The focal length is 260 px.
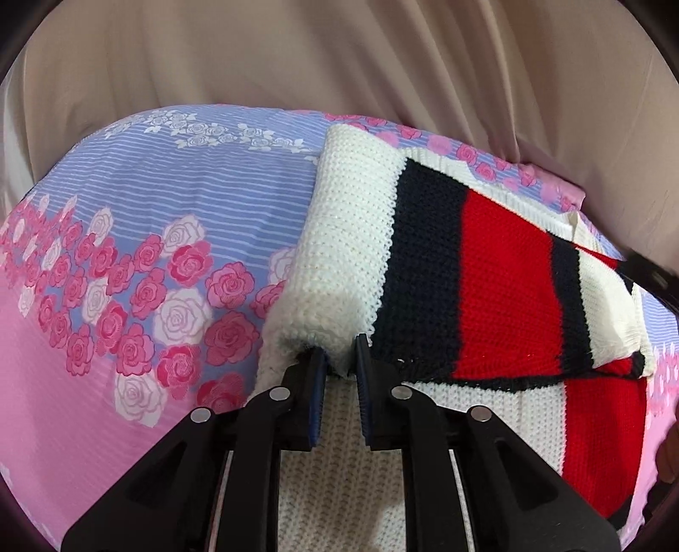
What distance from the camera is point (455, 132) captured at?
0.974 feet

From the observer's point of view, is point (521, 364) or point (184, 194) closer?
point (521, 364)

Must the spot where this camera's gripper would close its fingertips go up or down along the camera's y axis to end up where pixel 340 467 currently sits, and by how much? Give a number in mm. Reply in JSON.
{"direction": "down", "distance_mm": 55}

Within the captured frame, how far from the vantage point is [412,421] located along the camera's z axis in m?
0.065

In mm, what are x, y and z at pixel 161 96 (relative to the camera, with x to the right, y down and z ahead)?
(-268, -274, 255)

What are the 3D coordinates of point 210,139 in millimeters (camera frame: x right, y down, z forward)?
(-127, -137, 214)

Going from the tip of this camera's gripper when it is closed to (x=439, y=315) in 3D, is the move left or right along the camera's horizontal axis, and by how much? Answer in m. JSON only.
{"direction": "right", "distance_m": 0.055}

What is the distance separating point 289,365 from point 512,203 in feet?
0.798

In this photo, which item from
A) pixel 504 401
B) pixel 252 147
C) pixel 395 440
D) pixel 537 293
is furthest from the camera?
pixel 252 147

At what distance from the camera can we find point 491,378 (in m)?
0.123

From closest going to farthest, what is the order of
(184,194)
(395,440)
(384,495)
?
(395,440), (384,495), (184,194)

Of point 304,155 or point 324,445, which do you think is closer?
point 324,445

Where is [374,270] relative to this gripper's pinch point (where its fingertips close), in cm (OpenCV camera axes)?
(2.0, -3.8, 0.5)

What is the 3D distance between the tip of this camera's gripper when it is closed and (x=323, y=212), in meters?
0.070

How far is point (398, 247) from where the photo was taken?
0.480 feet

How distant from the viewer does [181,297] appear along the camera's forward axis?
0.135 metres

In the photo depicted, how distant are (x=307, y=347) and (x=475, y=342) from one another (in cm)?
9.3

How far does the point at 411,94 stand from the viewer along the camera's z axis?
267 mm

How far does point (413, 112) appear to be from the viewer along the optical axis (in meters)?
0.289

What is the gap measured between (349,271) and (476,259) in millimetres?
87

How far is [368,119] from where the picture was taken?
30.5cm

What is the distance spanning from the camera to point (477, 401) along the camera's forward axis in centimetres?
11.9

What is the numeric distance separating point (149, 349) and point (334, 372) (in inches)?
4.13

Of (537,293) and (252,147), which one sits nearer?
(537,293)

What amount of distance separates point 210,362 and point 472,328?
14.4cm

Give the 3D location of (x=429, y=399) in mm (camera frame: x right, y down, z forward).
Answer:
(30, 39, 74)

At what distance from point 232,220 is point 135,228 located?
83 millimetres
